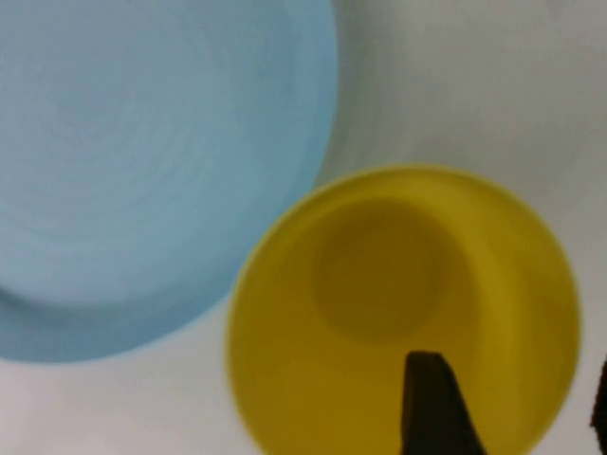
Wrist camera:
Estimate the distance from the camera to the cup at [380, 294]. Roughly 22.5 centimeters.
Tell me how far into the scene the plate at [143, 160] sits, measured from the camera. Roughly 22.9 centimeters.
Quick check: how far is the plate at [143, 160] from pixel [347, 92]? Roughly 8.5 centimeters.
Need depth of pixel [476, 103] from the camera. Roughly 22.0 centimeters.
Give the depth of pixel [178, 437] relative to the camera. Roughly 23.9 centimeters.
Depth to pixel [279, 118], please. Roughly 22.4 centimeters.
